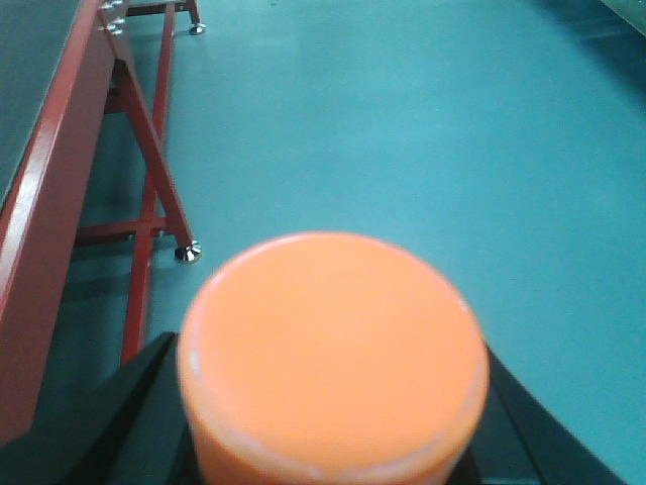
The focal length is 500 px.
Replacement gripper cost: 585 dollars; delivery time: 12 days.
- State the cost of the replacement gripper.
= 585 dollars
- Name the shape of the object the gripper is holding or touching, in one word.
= Cylinder
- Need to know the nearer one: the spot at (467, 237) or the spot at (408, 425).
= spot at (408, 425)
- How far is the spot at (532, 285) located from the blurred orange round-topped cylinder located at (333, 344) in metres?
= 1.32
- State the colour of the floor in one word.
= Teal
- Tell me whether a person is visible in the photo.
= No, there is no person in view.
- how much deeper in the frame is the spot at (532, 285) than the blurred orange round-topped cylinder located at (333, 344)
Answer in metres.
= 1.19
